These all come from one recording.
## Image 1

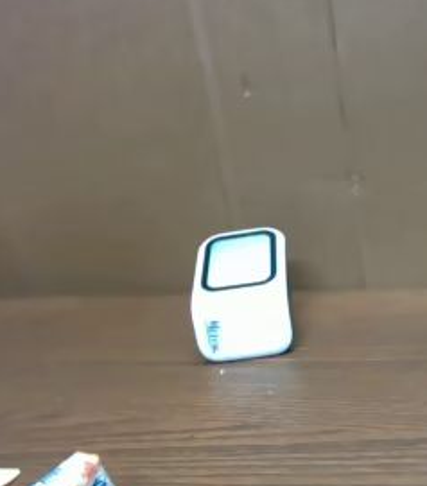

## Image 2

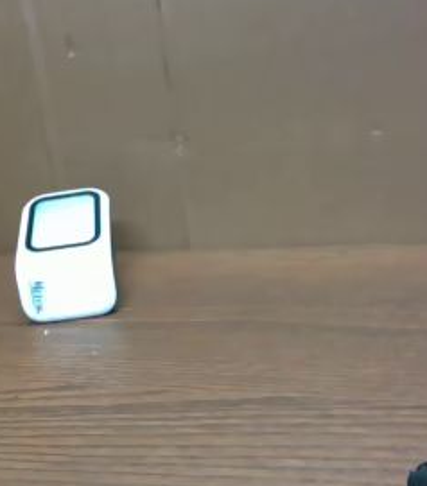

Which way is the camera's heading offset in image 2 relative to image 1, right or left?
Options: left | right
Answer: right
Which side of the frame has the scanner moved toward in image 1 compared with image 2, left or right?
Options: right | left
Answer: right
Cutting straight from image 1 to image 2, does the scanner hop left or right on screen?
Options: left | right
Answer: left
